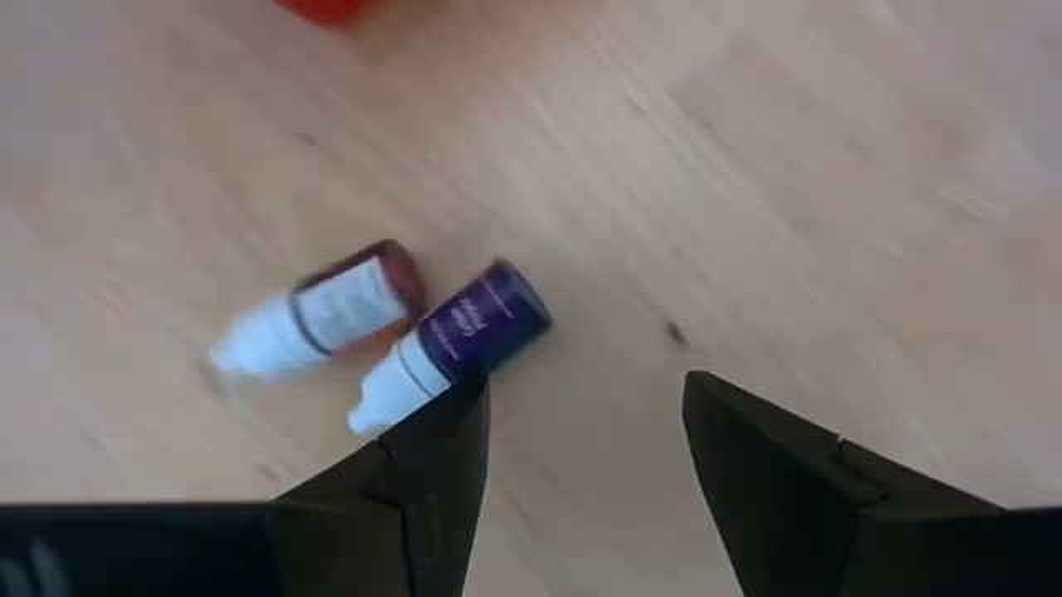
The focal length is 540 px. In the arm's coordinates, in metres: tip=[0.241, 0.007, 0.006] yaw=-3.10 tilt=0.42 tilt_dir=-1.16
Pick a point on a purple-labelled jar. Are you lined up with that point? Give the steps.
Purple-labelled jar: pixel (492, 317)
Going straight down, the gripper lands at: (589, 384)
Offset right in the picture ≈ -0.019 m
Offset up in the picture ≈ 0.016 m
Picture right, in the arm's axes = (cos(yaw), sin(yaw)) = (cos(-3.10), sin(-3.10)) = (-0.999, -0.042)
Picture up, in the arm's axes = (-sin(yaw), cos(yaw)) = (0.042, -0.999)
Move = offset right · picture right + offset up · picture up = -0.019 · (-0.999, -0.042) + 0.016 · (0.042, -0.999) = (0.020, -0.015) m
New position = tip + move = (0.241, 0.007) + (0.020, -0.015) = (0.261, -0.008) m
Length of the move = √(0.020² + (-0.015)²) = 0.025 m
Lined up (within 0.02 m)? 0.025 ≥ 0.02, so no
